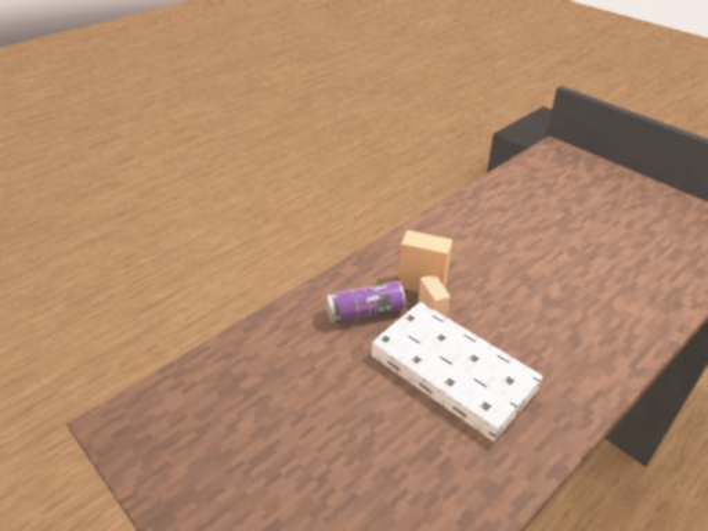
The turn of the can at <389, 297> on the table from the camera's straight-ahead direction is 74 degrees.
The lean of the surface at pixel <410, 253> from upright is 1 degree.
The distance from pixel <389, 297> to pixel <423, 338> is 4.0 in.
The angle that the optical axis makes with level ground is 41 degrees.
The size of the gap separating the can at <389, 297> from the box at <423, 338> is 0.8 in.
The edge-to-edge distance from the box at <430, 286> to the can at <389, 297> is 1.4 in.
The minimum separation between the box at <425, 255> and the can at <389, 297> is 1.0 in.
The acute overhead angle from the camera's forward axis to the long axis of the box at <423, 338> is 47 degrees.
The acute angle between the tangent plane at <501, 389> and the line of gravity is 90 degrees.
